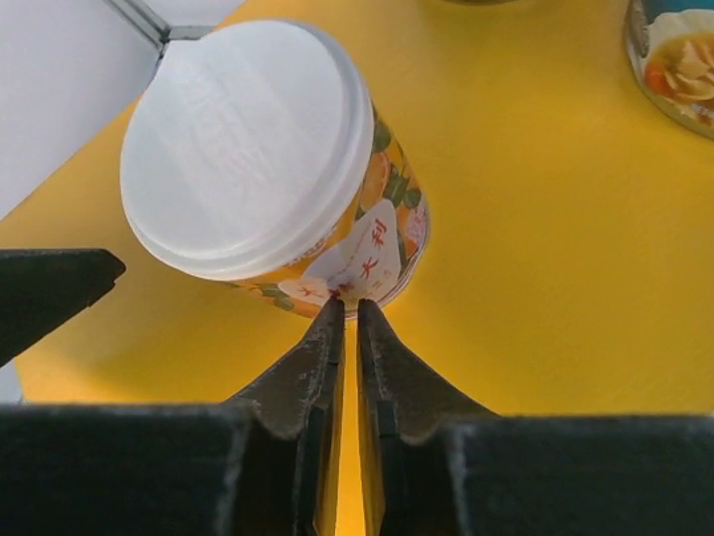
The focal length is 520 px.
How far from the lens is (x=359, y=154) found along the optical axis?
11.0 cm

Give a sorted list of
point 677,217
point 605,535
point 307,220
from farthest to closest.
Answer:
1. point 677,217
2. point 307,220
3. point 605,535

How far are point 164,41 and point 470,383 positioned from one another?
2.771 feet

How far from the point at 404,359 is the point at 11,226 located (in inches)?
9.32

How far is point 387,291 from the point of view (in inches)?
6.46

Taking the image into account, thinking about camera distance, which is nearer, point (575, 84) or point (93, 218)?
point (575, 84)

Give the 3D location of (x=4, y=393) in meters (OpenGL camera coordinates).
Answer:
(-0.470, -0.167, -0.691)

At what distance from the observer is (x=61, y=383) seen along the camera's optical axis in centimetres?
21.2

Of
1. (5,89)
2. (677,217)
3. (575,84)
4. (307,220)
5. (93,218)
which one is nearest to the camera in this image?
(307,220)

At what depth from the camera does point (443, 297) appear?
6.58 inches

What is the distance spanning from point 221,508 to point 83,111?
84.6 centimetres

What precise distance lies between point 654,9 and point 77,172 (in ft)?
0.787

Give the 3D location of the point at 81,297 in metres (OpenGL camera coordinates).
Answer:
(-0.096, -0.010, -0.181)

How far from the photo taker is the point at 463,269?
0.167m

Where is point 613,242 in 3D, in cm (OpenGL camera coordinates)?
(7.6, 0.8, -15.3)

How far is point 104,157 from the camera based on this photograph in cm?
24.0

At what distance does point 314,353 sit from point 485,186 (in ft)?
0.319

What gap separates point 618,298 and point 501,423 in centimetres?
13.2

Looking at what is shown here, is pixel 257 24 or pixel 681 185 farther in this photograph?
pixel 681 185

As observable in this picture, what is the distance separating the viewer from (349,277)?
0.139 m

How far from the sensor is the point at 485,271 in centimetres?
16.4

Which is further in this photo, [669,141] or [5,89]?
[5,89]

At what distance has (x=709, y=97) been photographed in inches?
5.33
